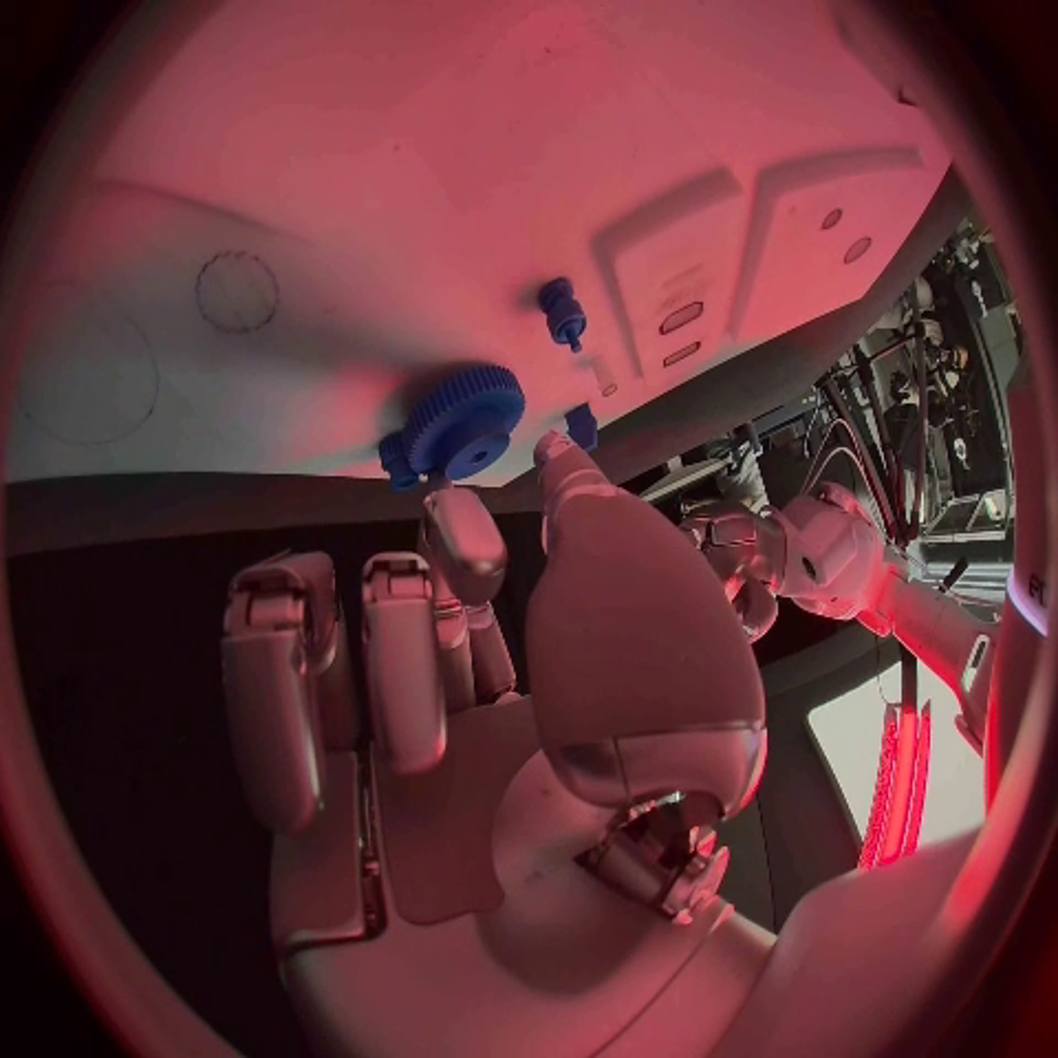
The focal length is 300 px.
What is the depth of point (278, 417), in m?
0.093
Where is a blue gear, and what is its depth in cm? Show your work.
Pixel: (461, 428)
Edges: (413, 471), (515, 380)
Size in pixels = √((515 − 413)² + (471 − 380)²) = 137 px
Physical size ≈ 6.1 cm
Depth = focal length × physical size ÷ size in pixels = 300 × 6.1 ÷ 137 = 13.4 cm
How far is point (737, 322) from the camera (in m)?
0.134
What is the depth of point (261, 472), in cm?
11.6
